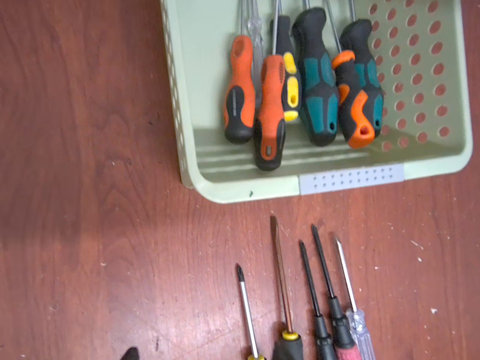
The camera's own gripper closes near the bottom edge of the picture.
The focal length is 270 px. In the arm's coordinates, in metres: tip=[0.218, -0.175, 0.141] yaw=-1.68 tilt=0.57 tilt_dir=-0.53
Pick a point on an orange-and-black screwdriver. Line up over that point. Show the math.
Orange-and-black screwdriver: at (239, 107)
Where the gripper would land: (170, 273)
Gap right in the picture ~ 0.053 m
Gap up in the picture ~ 0.125 m
Picture right, in the arm's axes = (cos(yaw), sin(yaw)) = (cos(-1.68), sin(-1.68)) = (-0.109, -0.994)
Picture up, in the arm's axes = (-sin(yaw), cos(yaw)) = (0.994, -0.109)
Move = gap right * picture right + gap up * picture up = 0.053 * (-0.109, -0.994) + 0.125 * (0.994, -0.109) = (0.118, -0.066) m
Goal = tip + move = (0.218, -0.175) + (0.118, -0.066) = (0.336, -0.241) m
Distance to move = sqrt(0.118**2 + (-0.066)**2) = 0.135 m
Already lined up (within 0.02 m)? 0.135 >= 0.02, so no
